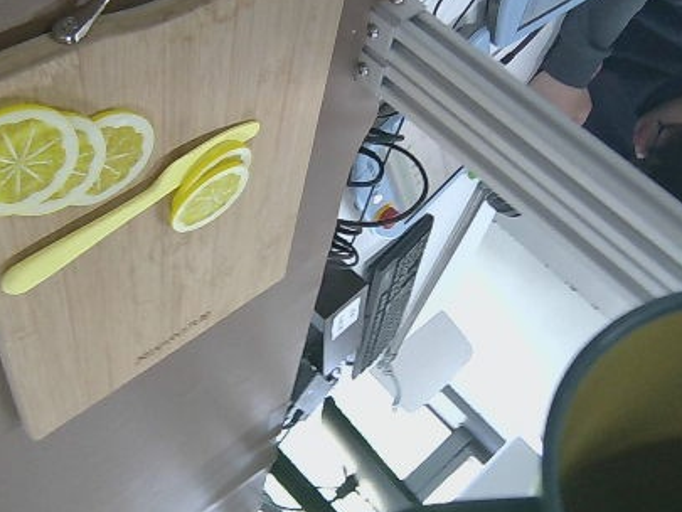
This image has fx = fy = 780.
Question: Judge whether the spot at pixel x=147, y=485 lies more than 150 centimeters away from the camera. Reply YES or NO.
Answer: NO.

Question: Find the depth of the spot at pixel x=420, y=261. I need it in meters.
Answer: Around 1.356 meters.

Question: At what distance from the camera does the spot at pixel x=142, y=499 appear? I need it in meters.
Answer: Around 0.870 meters.

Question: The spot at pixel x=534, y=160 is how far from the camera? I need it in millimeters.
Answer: Around 473 millimeters.

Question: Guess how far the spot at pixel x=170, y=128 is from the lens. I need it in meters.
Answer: Around 0.419 meters.

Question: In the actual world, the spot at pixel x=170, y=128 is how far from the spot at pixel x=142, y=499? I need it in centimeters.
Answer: Around 57.9 centimeters.

